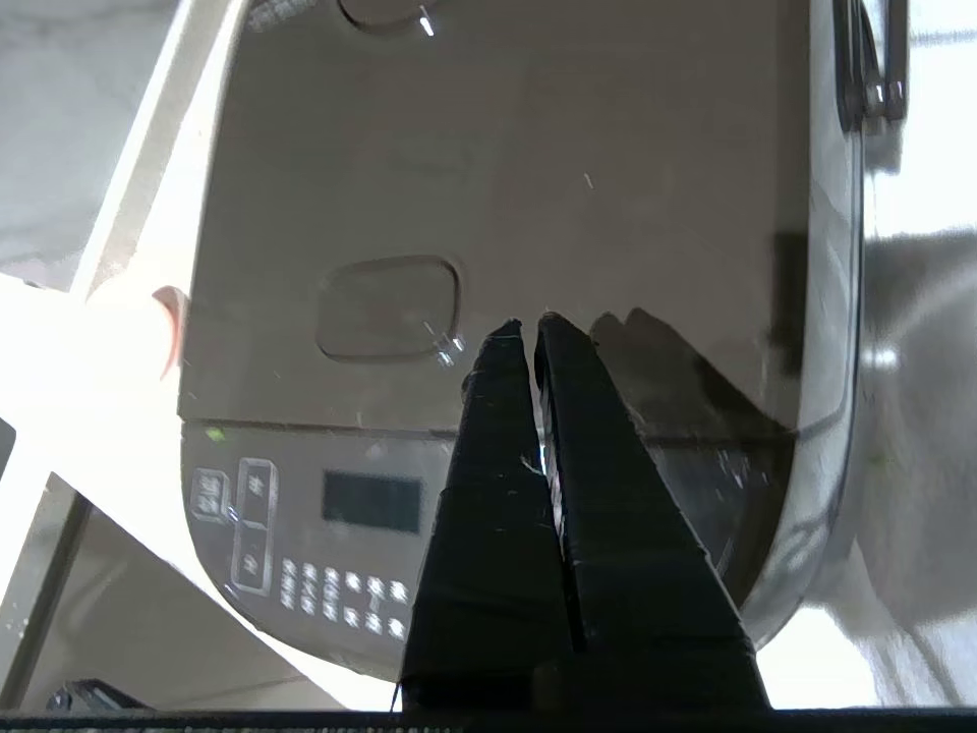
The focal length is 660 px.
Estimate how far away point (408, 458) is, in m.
0.197
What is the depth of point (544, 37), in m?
0.191
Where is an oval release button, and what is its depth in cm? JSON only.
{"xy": [388, 305], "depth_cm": 20.8}
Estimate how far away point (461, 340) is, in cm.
19.1
